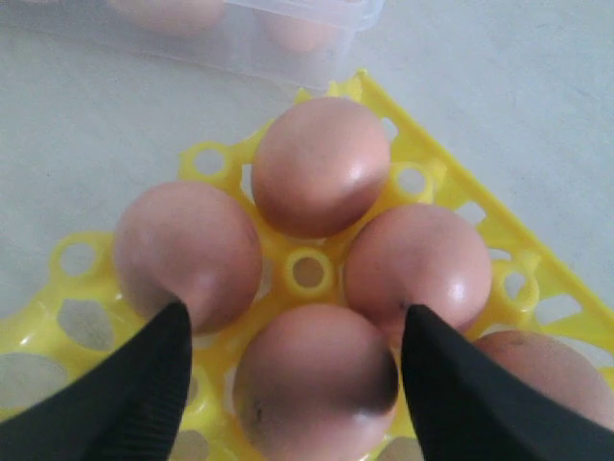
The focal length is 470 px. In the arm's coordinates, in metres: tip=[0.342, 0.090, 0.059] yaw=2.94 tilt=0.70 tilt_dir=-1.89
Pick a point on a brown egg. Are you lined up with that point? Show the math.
Brown egg: at (313, 393)
Going straight down, the gripper lands at: (303, 336)
Error right in the image: about 0.001 m
Error up in the image: about -0.013 m
Image right, in the arm's axes = (cos(yaw), sin(yaw)) = (cos(2.94), sin(2.94)) = (-0.980, 0.200)
Image up, in the arm's axes = (-sin(yaw), cos(yaw)) = (-0.200, -0.980)
Move = error right * image right + error up * image up = 0.001 * (-0.980, 0.200) + (-0.013) * (-0.200, -0.980) = (0.002, 0.013) m
New position = tip + move = (0.342, 0.090) + (0.002, 0.013) = (0.344, 0.103) m
Distance to move = sqrt(0.002^2 + 0.013^2) = 0.013 m
Lined up (within 0.02 m)? 0.013 < 0.02, so yes
